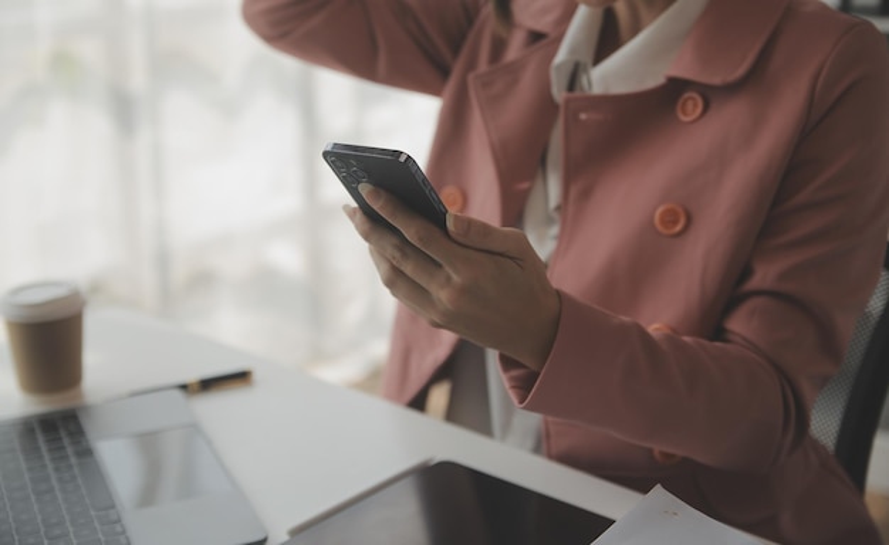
[request] Can you tell if the black smartphone at (385, 178) is more than 8 ft away from the camera? Answer in JSON.
[reply] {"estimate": false}
[request] Can you tell if pixel (475, 6) is more than 11 ft away from the camera? Answer in JSON.
[reply] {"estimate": false}
[request] Can you tell if the pen at (208, 383) is more than 3 ft away from the camera? Answer in JSON.
[reply] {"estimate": true}
[request] Can you tell if pixel (517, 188) is more than 3 ft away from the camera? Answer in JSON.
[reply] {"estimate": true}
[request] Can you tell if pixel (641, 183) is more than 9 ft away from the camera? Answer in JSON.
[reply] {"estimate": false}
[request] Can you tell if pixel (429, 295) is more than 2.1 ft away from the camera? Answer in JSON.
[reply] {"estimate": true}
